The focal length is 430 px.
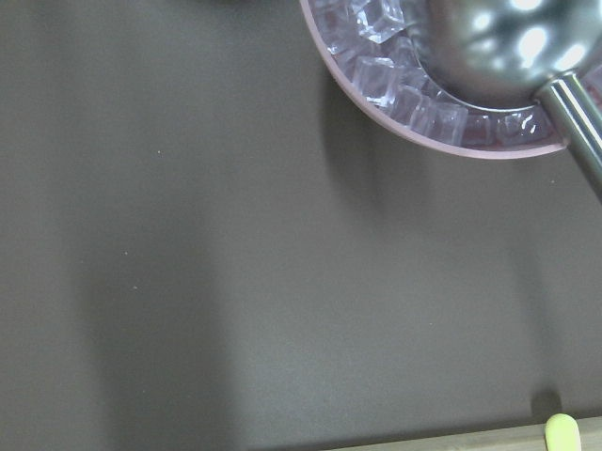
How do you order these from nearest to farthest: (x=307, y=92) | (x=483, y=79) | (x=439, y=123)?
(x=483, y=79), (x=439, y=123), (x=307, y=92)

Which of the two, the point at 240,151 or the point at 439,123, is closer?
the point at 439,123

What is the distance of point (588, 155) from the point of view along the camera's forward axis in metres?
0.19

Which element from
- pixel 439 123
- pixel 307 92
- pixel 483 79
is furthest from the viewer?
pixel 307 92

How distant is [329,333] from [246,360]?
6.2 centimetres

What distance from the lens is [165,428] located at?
31.1 cm

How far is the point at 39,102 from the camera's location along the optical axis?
0.995 ft

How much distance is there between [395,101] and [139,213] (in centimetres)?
18.9

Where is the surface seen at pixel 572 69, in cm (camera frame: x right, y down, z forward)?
(12.5, -7.2, 20.0)

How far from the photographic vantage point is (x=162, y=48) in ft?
0.99

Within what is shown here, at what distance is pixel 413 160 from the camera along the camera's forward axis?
12.05 inches

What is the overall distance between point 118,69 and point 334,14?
0.16 metres

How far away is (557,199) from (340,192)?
15.3cm

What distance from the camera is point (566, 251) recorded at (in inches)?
12.15

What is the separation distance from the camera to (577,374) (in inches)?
12.24

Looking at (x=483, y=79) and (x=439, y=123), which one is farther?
(x=439, y=123)

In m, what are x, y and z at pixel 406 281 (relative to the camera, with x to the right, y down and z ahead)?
(0.074, 0.041, 0.309)

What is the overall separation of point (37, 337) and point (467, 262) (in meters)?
0.31

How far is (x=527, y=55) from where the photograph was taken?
7.95 inches

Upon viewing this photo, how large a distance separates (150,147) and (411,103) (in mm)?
179

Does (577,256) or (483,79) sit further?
(577,256)

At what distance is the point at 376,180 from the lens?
1.005 ft

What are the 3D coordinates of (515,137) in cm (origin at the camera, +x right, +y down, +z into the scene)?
(11.5, -4.7, 23.5)
